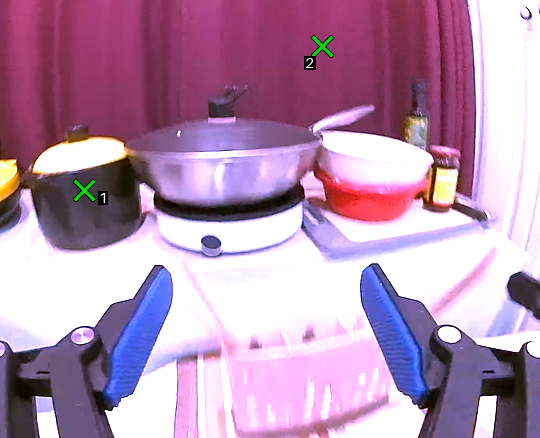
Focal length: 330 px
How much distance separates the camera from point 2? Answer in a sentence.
The range from the camera to point 2 is 32.2 inches.
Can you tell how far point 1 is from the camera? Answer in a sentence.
From the look of it, point 1 is 18.1 inches from the camera.
